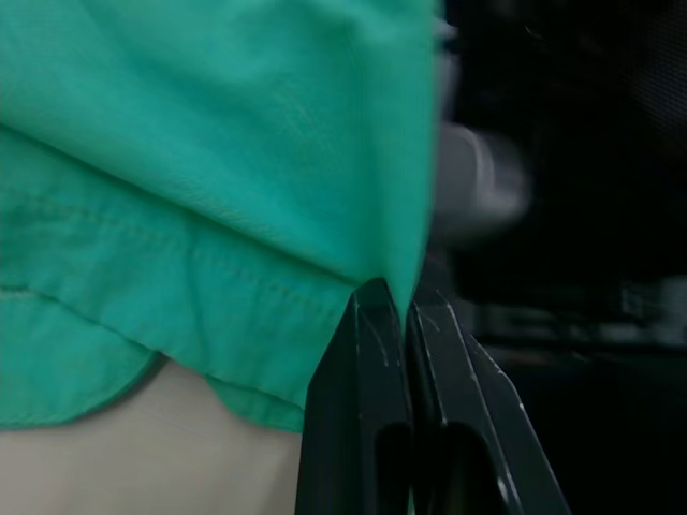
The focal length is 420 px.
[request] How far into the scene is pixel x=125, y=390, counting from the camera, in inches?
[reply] roughly 4.0 inches
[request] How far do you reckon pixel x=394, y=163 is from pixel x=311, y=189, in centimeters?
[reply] roughly 2.5 centimeters
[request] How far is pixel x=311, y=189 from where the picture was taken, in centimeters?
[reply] roughly 9.8 centimeters
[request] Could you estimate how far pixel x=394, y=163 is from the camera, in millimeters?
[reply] roughly 79 millimeters
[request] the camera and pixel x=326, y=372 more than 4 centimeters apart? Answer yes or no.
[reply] yes
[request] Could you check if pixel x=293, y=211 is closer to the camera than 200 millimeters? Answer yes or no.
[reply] yes
